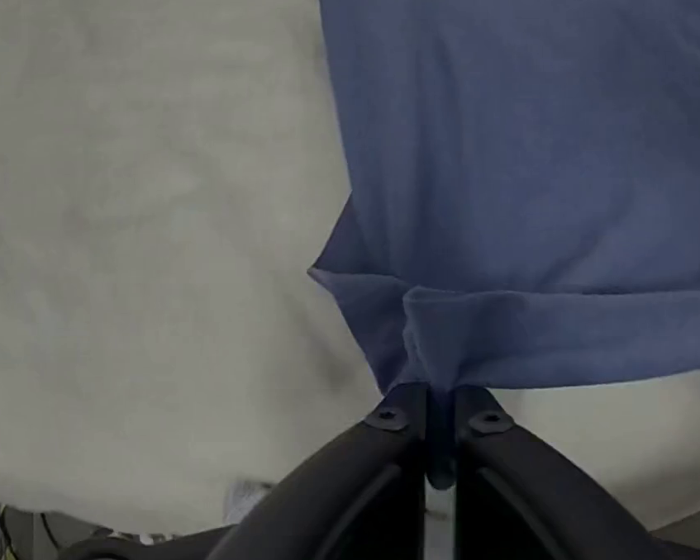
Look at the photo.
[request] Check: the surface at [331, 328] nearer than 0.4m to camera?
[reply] Yes.
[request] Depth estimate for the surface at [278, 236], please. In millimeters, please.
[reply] 206
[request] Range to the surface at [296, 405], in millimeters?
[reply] 174
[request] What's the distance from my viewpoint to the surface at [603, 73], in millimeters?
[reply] 216
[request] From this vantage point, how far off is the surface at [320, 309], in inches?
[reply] 7.4
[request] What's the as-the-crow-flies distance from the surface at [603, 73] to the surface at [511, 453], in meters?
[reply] 0.228
